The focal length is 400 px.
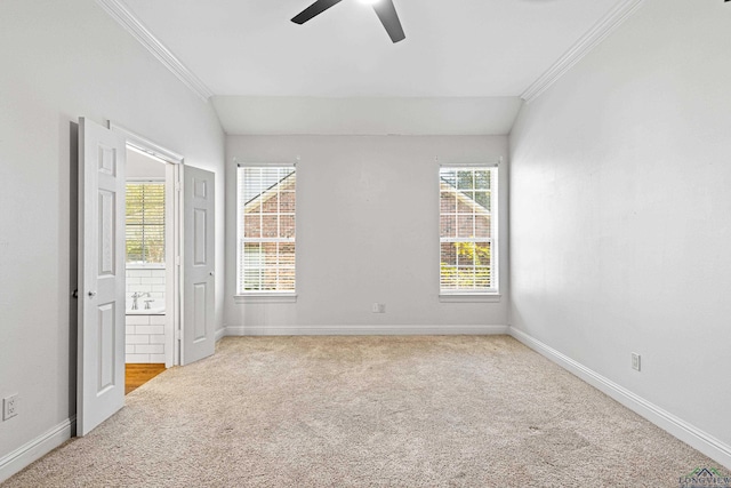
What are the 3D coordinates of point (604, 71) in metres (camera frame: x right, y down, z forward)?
(1.99, -1.43, 3.29)

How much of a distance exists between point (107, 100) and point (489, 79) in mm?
3646

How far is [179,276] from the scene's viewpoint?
4.05 m

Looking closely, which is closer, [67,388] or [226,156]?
[67,388]

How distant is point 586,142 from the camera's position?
3.53 m

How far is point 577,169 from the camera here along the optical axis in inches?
145

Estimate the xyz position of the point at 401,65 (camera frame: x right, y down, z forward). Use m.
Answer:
(0.36, -1.80, 4.00)

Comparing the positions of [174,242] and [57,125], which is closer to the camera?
[57,125]

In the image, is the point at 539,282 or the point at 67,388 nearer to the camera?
the point at 67,388

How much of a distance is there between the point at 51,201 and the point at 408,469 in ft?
8.59

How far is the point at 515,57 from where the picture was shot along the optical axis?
3830 mm

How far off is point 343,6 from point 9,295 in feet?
9.34

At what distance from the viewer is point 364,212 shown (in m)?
5.38

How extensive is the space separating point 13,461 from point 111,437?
0.50 metres

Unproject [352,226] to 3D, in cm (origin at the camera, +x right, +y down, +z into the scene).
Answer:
(-18, -23, 538)

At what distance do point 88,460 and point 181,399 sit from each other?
2.96 ft

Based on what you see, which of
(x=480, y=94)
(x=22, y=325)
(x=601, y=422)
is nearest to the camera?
(x=22, y=325)

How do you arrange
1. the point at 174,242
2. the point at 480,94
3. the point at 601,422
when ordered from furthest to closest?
the point at 480,94 > the point at 174,242 > the point at 601,422

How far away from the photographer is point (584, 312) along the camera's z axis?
3586 millimetres

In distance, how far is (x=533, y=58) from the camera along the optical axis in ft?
12.6

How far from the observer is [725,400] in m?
2.20

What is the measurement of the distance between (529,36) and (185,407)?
163 inches

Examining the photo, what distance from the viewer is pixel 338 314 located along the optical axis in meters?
5.37
